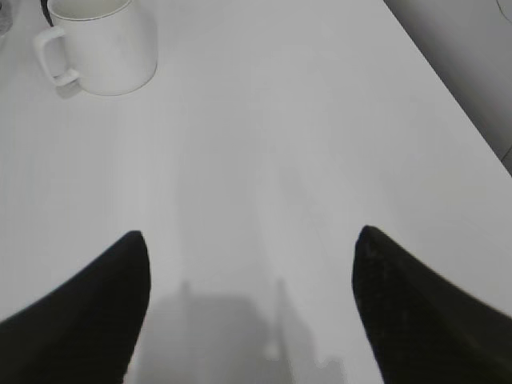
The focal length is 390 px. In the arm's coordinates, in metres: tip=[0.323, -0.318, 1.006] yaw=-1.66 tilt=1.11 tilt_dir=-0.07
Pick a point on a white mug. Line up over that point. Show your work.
White mug: pixel (99, 43)
Spot straight below the gripper: (263, 380)
Gap right in the picture ~ -0.139 m
Gap up in the picture ~ 0.267 m
Picture right, in the arm's axes = (cos(yaw), sin(yaw)) = (cos(-1.66), sin(-1.66)) = (-0.089, -0.996)
Picture up, in the arm's axes = (-sin(yaw), cos(yaw)) = (0.996, -0.089)
Move = gap right * picture right + gap up * picture up = -0.139 * (-0.089, -0.996) + 0.267 * (0.996, -0.089) = (0.278, 0.115) m
New position = tip + move = (0.323, -0.318) + (0.278, 0.115) = (0.601, -0.203) m
Distance to move = sqrt(0.278**2 + 0.115**2) = 0.301 m
Already lined up (within 0.02 m)? 0.301 >= 0.02, so no
